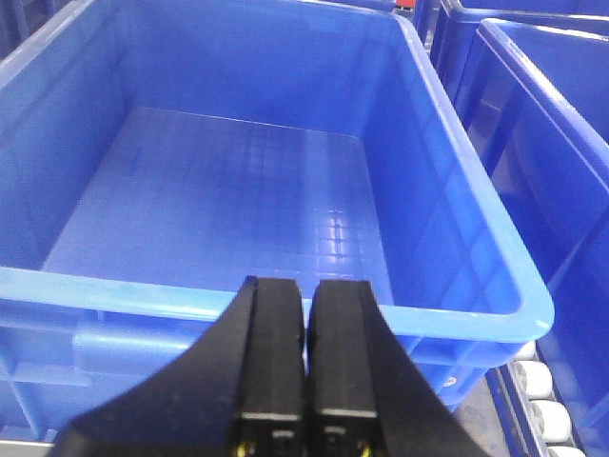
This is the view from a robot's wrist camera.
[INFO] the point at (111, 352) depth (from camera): 0.204 m
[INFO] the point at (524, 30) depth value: 0.545 m
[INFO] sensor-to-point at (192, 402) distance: 0.072 m
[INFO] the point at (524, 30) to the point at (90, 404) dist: 0.567 m
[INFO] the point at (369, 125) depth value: 0.562 m
